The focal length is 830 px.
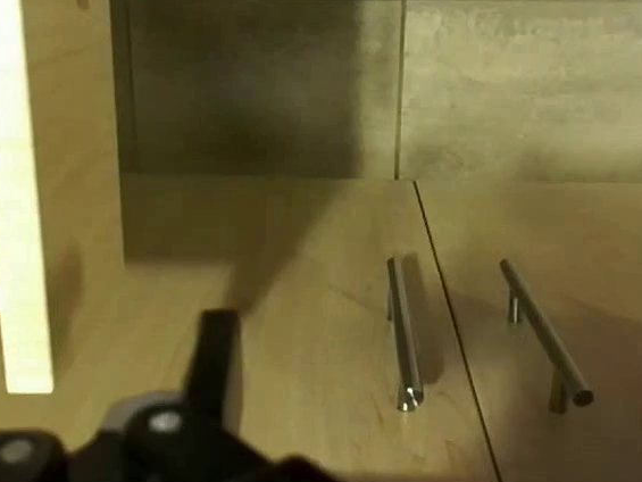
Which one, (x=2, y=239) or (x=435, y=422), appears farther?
(x=435, y=422)

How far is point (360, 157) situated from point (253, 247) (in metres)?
0.38

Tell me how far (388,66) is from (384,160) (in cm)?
12.2

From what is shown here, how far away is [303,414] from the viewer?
1.607 feet

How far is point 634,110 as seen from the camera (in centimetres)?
107.6

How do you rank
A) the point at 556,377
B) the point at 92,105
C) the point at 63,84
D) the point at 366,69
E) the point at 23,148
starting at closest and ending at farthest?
1. the point at 23,148
2. the point at 63,84
3. the point at 92,105
4. the point at 556,377
5. the point at 366,69

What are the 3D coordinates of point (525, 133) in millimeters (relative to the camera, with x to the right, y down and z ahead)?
(266, -140, 1090)

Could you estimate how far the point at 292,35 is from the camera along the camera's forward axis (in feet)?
3.48

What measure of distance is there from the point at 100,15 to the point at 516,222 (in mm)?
558

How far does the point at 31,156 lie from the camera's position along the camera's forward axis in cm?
29.8

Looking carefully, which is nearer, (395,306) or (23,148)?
(23,148)

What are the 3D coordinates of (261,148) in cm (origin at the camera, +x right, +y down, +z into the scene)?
(-7.9, -12.2, 110.5)

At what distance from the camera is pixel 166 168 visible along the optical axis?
1.12 m

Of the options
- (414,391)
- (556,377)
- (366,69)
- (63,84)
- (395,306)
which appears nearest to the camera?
(63,84)

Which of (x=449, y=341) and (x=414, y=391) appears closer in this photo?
(x=414, y=391)

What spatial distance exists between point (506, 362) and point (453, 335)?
0.05m

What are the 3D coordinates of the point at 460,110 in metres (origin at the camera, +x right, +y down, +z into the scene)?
(0.180, -0.168, 1.083)

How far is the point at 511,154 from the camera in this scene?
1.10m

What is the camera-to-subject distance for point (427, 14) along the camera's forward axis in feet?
3.44

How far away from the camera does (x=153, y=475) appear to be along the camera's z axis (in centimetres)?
10.6

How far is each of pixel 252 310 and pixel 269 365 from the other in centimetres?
9.0

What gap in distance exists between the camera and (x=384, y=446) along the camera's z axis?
1.495 feet
